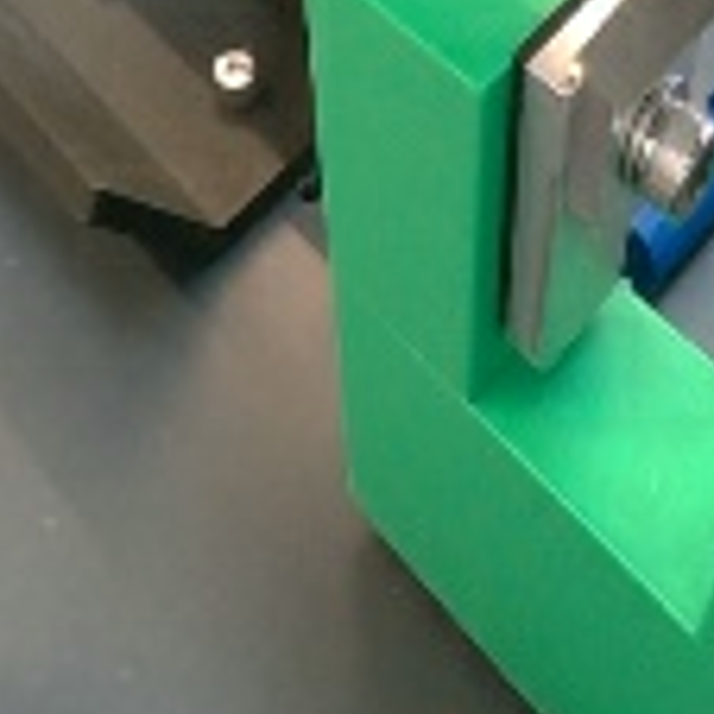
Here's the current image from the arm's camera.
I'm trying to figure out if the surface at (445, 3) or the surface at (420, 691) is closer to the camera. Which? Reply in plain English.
The closer one is the surface at (445, 3).
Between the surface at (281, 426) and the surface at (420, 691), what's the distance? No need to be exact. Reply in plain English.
The distance is about 5cm.
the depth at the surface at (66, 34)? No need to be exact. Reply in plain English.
26cm.
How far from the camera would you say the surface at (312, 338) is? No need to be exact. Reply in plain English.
Roughly 23cm.
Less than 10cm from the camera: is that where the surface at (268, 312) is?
nope
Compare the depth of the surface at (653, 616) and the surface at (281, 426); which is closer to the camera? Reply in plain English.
The surface at (653, 616) is closest.
